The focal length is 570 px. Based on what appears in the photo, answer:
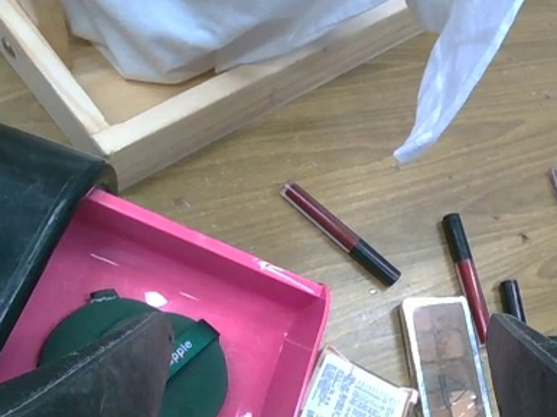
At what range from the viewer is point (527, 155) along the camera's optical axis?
0.475m

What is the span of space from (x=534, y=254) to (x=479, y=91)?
0.157 meters

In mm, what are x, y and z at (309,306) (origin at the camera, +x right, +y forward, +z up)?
(13, 231, -41)

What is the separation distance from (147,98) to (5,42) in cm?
9.1

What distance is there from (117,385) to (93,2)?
311 mm

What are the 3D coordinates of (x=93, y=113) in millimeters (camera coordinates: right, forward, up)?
(-108, 354, 55)

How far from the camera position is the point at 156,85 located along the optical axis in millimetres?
425

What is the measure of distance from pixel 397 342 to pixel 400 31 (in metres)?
0.263

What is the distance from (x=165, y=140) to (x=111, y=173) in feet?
0.514

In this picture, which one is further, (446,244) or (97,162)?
(446,244)

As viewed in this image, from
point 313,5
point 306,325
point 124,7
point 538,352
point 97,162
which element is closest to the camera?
point 538,352

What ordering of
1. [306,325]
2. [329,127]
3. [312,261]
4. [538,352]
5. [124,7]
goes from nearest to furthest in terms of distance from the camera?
[538,352] → [306,325] → [124,7] → [312,261] → [329,127]

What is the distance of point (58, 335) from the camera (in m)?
0.212

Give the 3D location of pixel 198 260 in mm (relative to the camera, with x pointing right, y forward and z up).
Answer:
(-31, 227, -21)

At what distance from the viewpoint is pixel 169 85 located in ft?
1.396

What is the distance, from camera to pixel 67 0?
1.274ft

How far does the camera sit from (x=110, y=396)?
11.6 centimetres

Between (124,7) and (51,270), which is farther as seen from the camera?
(124,7)

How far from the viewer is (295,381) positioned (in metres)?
0.217

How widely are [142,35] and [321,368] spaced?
23.5 cm

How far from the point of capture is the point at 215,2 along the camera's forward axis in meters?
0.330

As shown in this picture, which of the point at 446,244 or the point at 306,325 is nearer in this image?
the point at 306,325

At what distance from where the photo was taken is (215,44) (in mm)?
359
